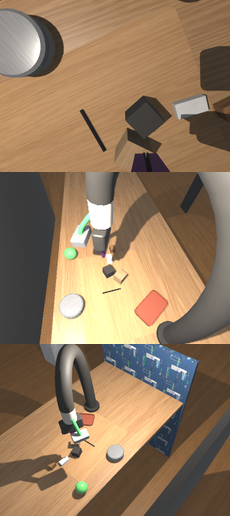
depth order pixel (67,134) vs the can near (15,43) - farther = Pixel (67,134).
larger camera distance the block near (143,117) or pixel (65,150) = Pixel (65,150).
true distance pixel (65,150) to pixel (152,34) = 9 inches.
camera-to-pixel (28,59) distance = 8 inches.
